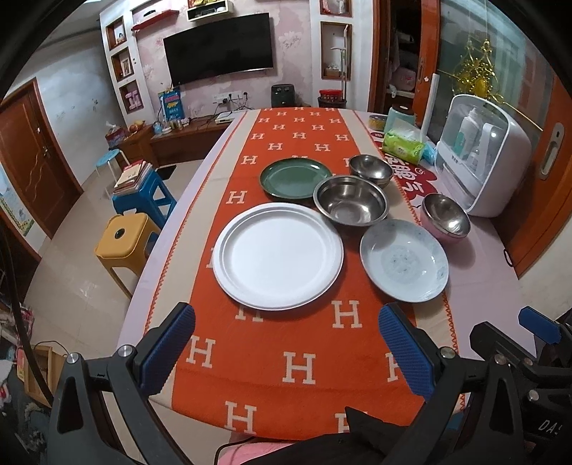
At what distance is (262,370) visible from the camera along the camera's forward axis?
27.0cm

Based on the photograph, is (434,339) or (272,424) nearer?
(272,424)

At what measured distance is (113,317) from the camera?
3.507 ft

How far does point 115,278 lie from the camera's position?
0.950 m

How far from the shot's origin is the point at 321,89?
1714mm

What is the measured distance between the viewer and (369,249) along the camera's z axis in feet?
1.222

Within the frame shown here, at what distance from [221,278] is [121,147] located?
7.978 ft

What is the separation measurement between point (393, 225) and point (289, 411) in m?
0.370

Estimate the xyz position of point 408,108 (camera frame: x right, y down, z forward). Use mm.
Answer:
(444, -481, 591)

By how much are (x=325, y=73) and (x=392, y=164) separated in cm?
170.1

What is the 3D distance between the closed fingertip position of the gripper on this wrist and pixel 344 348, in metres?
0.212

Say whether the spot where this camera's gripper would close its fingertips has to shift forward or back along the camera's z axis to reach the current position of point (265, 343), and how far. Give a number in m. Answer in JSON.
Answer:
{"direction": "forward", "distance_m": 0.166}

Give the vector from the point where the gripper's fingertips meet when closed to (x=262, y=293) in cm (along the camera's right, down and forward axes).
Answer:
(-3.6, 4.6, 21.3)

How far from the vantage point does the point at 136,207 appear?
111.0cm

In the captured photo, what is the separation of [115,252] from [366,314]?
1.051 meters

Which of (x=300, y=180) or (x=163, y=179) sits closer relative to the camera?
(x=300, y=180)

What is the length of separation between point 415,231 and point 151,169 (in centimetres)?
141.8

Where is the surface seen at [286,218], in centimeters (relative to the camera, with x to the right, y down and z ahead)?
(0.2, -5.0, 44.2)

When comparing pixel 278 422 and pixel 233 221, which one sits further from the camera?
pixel 233 221

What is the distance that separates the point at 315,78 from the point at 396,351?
2.245 metres

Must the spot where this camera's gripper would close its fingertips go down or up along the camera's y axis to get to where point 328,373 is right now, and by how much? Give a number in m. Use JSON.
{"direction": "down", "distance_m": 0.146}

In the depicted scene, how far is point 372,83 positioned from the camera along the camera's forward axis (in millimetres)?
1269

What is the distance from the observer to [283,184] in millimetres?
520

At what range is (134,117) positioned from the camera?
1852mm

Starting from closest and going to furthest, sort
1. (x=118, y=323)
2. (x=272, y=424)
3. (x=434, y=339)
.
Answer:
(x=272, y=424) → (x=434, y=339) → (x=118, y=323)

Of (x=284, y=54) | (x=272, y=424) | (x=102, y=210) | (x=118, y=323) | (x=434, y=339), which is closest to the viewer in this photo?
(x=272, y=424)

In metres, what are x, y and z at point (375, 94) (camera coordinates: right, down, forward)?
(0.699, -1.142, 1.309)
